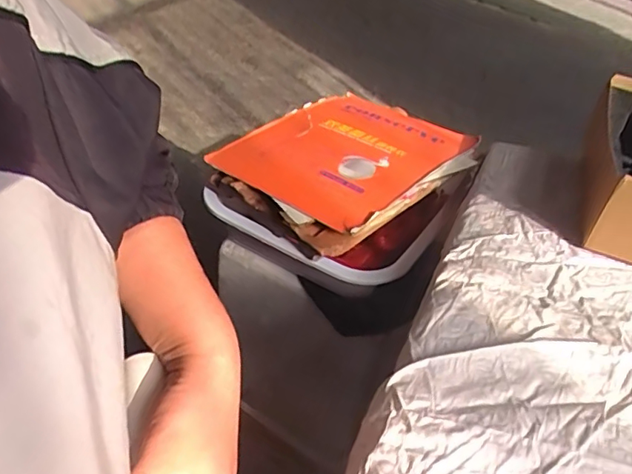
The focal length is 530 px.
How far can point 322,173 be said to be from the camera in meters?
0.650

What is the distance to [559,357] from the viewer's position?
1.407 feet

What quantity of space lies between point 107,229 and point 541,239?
1.443 ft

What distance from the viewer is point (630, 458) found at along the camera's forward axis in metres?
0.366

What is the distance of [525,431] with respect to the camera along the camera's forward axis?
1.226ft

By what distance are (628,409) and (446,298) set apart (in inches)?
6.39

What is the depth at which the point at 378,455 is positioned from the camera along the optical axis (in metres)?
0.361

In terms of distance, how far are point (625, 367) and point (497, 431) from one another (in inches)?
5.61

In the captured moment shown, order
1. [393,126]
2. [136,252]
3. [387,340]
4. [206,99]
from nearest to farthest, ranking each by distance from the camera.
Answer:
[136,252] < [387,340] < [393,126] < [206,99]

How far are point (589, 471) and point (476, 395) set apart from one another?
8.6 centimetres

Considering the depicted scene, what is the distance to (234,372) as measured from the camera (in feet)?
1.088

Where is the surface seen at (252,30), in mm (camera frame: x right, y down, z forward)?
(-286, -926, 2371)

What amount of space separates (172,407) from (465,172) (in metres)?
0.529

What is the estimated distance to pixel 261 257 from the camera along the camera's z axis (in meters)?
0.704

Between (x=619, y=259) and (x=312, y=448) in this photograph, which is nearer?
(x=619, y=259)

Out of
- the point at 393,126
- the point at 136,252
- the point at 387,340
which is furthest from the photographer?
the point at 393,126

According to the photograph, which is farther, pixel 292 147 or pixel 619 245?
pixel 292 147

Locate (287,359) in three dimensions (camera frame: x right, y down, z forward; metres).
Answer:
(-0.040, 0.170, 0.731)

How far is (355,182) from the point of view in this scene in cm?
64.2

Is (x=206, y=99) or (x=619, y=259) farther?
(x=206, y=99)

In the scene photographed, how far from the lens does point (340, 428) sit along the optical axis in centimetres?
71.7

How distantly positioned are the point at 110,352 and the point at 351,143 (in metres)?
0.517

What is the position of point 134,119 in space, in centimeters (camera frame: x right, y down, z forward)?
(-10.6, -6.9, 30.9)
